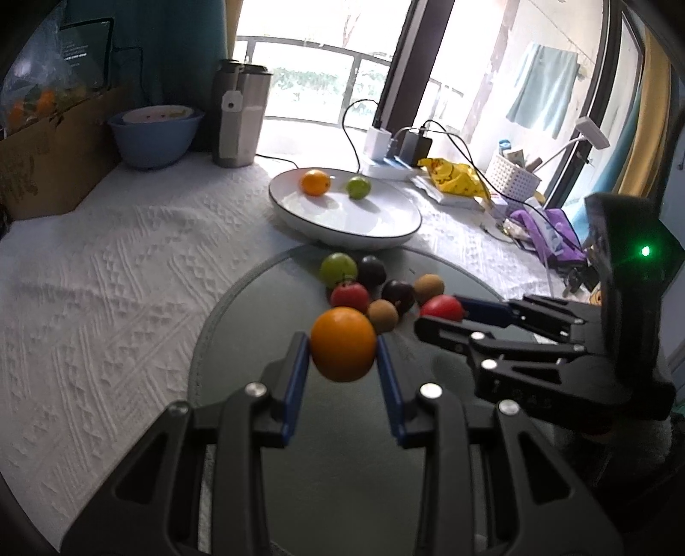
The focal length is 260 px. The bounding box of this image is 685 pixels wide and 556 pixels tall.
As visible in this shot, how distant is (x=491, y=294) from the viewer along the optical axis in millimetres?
261

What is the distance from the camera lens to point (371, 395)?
0.501ft

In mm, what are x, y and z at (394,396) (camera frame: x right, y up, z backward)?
(17, -38, -75)

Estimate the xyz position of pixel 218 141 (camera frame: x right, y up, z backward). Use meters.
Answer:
(-0.178, 0.198, -0.320)

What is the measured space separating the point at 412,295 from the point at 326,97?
1915 millimetres

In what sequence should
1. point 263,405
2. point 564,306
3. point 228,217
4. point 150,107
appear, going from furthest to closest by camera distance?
point 150,107, point 228,217, point 564,306, point 263,405

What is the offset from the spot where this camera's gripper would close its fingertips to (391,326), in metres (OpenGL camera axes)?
(0.036, -0.001, -0.051)

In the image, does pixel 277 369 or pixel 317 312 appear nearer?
pixel 277 369

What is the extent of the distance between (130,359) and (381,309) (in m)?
0.177

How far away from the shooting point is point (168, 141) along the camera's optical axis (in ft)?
0.883

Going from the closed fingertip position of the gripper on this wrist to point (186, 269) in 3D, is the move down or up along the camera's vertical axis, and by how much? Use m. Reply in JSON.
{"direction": "up", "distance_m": 0.040}

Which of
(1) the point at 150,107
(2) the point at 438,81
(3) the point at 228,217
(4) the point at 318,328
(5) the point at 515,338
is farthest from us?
(2) the point at 438,81

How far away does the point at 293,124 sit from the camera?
5.258ft

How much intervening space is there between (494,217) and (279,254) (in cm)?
42.7

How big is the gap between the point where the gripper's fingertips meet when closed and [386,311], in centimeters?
6.0

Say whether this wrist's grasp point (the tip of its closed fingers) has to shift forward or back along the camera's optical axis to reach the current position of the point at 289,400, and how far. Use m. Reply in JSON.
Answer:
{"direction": "back", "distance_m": 0.058}

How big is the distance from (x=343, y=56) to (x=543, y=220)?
1771mm

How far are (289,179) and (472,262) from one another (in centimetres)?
25.4

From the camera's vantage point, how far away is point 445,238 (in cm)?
33.2

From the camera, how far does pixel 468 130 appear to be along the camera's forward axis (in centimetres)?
179.2

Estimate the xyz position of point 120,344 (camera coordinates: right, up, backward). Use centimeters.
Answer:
(-14.8, -4.7, -12.6)

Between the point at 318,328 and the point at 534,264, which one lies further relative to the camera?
the point at 534,264

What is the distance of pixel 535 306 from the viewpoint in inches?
5.91

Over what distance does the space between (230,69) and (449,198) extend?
1.286ft

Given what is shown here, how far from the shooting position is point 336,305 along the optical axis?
0.183m

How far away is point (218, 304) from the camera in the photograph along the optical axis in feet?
0.574

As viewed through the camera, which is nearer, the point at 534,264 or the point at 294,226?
the point at 294,226
